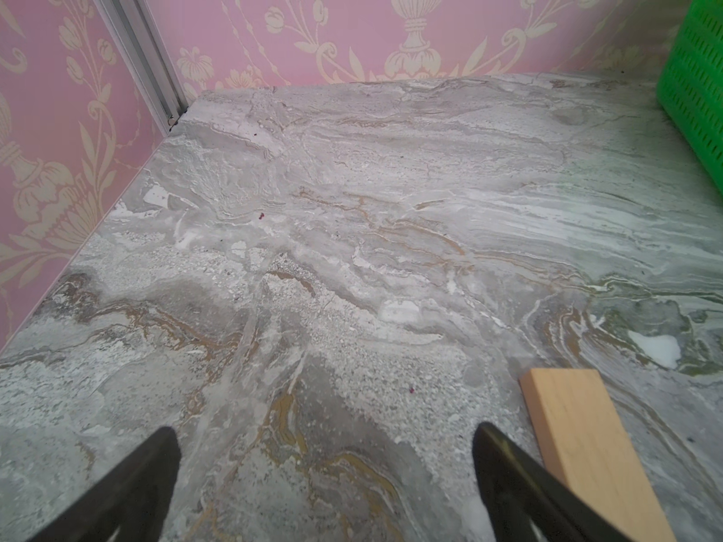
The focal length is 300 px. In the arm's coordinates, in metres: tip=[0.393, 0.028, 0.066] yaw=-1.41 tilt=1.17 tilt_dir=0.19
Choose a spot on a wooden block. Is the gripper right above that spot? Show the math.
Wooden block: pixel (587, 448)
Spot straight below the gripper: (335, 469)
Offset right in the picture ~ 0.101 m
Offset up in the picture ~ 0.003 m
Picture right, in the arm's axes = (cos(yaw), sin(yaw)) = (cos(-1.41), sin(-1.41)) = (0.160, -0.987)
Picture up, in the arm's axes = (-sin(yaw), cos(yaw)) = (0.987, 0.160)
Move = offset right * picture right + offset up * picture up = 0.101 * (0.160, -0.987) + 0.003 * (0.987, 0.160) = (0.019, -0.099) m
Goal = tip + move = (0.393, 0.028) + (0.019, -0.099) = (0.412, -0.071) m
Distance to move = sqrt(0.019**2 + (-0.099)**2) = 0.101 m
Lined up (within 0.02 m)? 0.101 >= 0.02, so no
